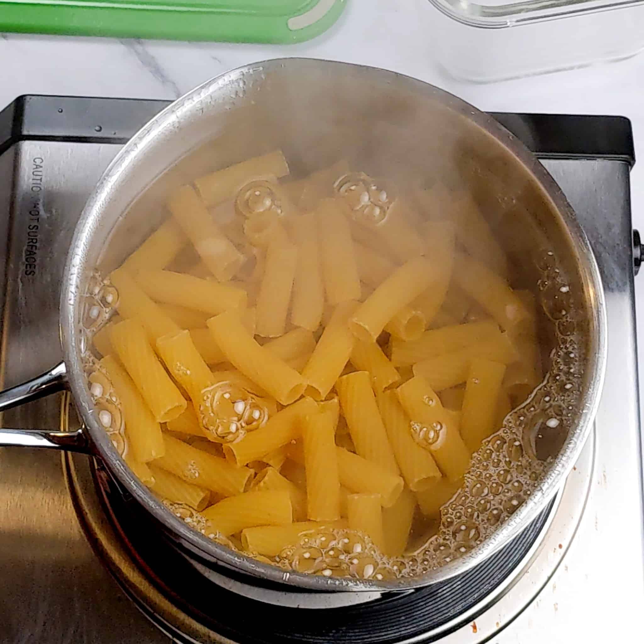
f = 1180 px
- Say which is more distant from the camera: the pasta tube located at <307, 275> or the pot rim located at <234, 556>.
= pasta tube
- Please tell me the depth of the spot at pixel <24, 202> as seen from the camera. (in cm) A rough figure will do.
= 46
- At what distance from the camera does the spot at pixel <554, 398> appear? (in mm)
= 422
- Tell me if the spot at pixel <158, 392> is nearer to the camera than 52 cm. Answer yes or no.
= yes
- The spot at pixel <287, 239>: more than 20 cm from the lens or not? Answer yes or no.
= yes
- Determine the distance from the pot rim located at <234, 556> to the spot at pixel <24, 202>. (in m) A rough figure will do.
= 0.18
